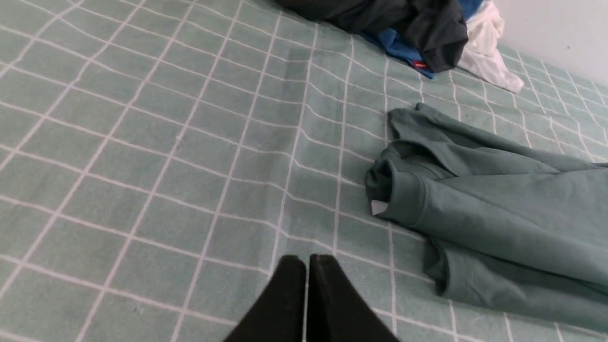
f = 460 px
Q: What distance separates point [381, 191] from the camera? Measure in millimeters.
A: approximately 386 mm
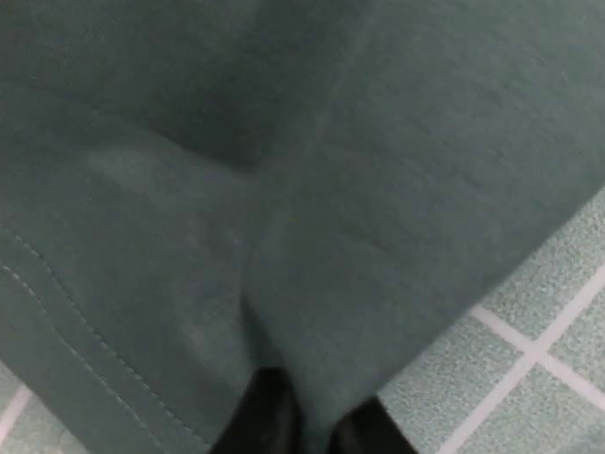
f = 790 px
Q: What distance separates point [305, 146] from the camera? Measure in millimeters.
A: approximately 135 mm
